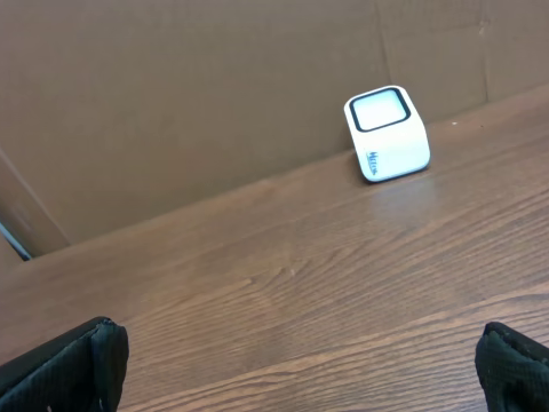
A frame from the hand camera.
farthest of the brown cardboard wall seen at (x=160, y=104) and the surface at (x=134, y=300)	the brown cardboard wall seen at (x=160, y=104)
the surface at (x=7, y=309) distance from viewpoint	22.1 inches
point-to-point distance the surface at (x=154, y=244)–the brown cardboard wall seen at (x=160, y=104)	8.6 inches
